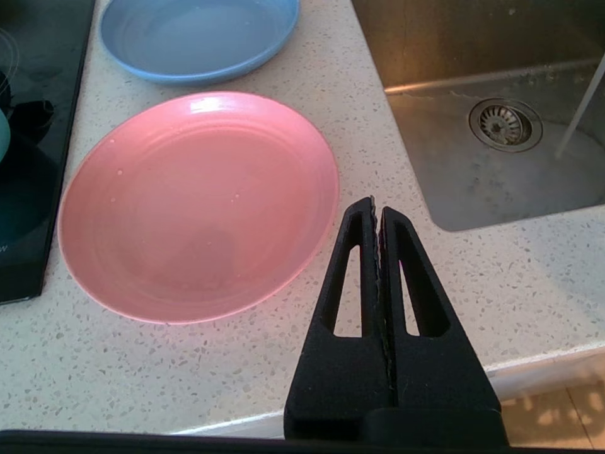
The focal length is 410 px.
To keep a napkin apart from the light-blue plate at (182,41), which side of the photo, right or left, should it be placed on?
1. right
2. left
1. right
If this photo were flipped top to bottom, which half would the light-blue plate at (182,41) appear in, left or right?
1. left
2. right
1. left
